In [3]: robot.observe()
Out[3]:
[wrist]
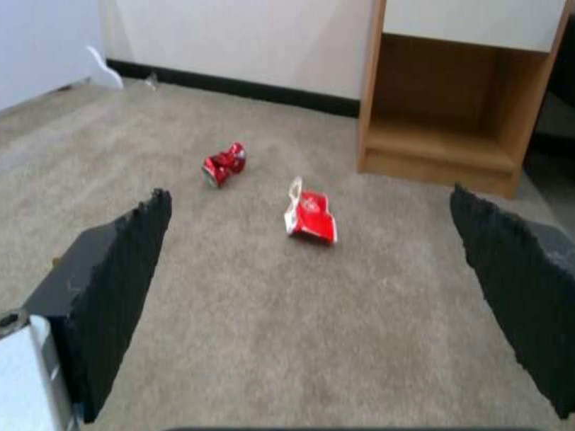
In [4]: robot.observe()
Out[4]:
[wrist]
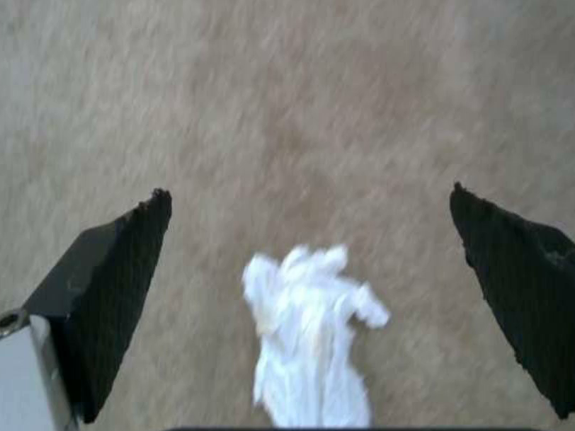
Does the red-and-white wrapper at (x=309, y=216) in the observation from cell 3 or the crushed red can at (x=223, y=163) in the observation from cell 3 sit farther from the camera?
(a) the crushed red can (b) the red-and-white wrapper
(a)
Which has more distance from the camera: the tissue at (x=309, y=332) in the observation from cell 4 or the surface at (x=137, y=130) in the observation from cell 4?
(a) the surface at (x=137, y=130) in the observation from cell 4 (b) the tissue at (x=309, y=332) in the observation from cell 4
(a)
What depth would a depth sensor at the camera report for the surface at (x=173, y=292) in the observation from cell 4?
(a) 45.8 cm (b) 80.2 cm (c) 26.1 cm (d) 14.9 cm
(c)
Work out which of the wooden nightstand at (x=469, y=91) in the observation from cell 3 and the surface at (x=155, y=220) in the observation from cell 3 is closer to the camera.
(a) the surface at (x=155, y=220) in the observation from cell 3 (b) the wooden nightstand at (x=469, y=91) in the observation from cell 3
(a)
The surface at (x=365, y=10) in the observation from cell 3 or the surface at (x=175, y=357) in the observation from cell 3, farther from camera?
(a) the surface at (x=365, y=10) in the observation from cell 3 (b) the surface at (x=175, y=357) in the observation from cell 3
(a)
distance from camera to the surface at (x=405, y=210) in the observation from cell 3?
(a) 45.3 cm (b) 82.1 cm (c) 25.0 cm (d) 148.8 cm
(b)
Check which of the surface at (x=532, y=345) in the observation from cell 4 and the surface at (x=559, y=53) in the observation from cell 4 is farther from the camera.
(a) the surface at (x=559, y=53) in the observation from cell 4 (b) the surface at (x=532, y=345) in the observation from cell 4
(a)
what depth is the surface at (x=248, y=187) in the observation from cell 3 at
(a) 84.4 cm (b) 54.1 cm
(a)
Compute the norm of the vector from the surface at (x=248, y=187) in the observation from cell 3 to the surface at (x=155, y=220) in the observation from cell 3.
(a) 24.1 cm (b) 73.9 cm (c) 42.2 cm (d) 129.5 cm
(b)
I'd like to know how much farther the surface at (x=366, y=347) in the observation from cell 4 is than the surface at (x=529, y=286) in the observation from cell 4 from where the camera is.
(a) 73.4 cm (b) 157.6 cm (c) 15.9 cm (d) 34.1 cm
(c)
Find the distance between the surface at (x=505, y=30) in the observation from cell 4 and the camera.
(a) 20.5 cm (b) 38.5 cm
(b)
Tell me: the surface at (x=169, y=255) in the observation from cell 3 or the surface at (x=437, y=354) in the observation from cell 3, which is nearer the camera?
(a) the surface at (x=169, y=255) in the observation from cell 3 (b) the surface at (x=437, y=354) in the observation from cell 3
(b)
